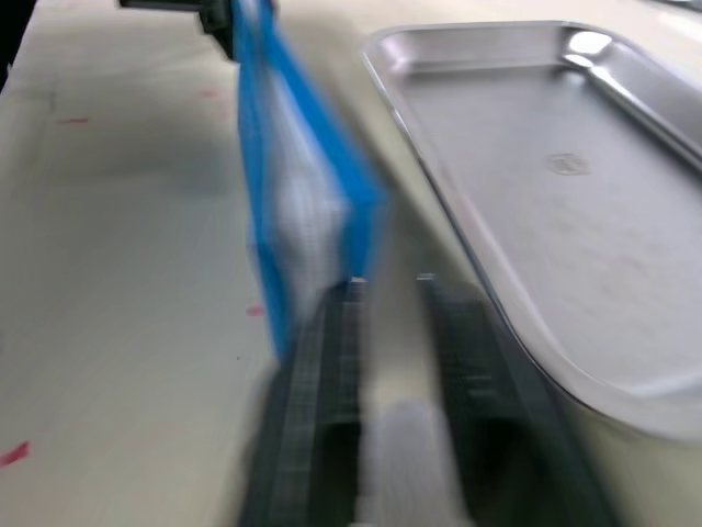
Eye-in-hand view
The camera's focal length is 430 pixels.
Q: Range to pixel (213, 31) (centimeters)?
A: 24.5 centimeters
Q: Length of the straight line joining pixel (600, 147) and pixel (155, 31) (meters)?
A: 0.339 meters
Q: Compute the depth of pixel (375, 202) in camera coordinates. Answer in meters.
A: 0.098 meters
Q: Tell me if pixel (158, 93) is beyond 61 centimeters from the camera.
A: nope
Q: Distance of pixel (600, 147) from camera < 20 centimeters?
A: nope
